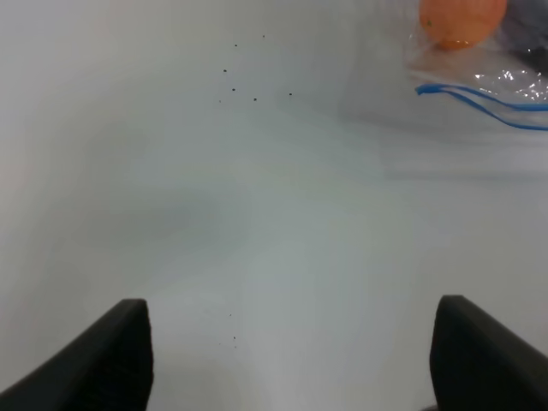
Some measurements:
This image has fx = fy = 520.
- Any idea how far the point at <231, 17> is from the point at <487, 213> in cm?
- 29.9cm
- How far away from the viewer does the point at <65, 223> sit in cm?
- 42.7cm
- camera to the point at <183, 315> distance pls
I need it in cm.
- 40.7cm
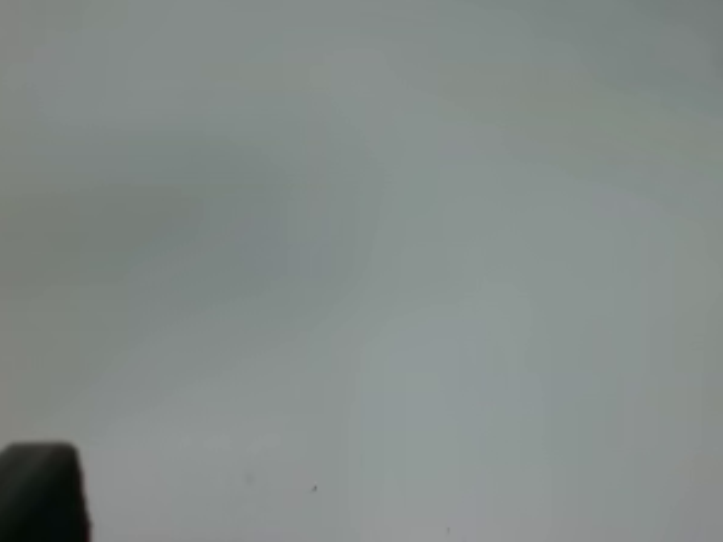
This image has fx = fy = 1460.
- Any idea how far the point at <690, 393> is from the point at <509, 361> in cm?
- 5.3cm
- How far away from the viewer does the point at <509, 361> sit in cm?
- 42.4cm
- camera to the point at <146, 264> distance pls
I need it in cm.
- 43.4cm
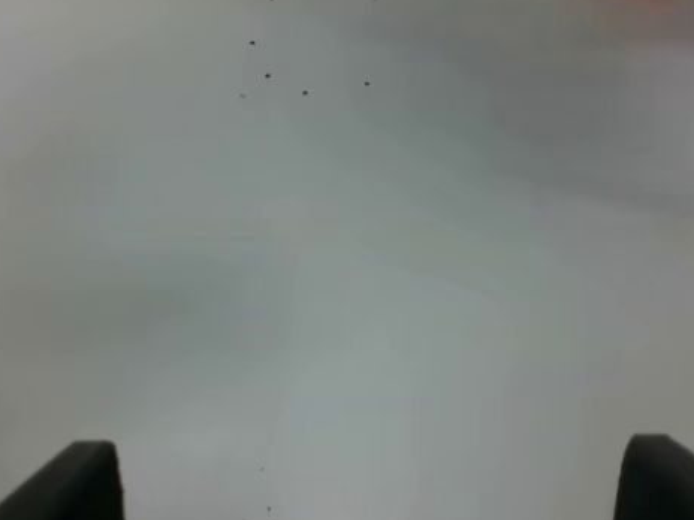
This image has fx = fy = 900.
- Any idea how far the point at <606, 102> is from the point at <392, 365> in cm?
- 18.5cm
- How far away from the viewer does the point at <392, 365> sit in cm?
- 42.7cm
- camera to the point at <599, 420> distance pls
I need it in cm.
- 42.1cm
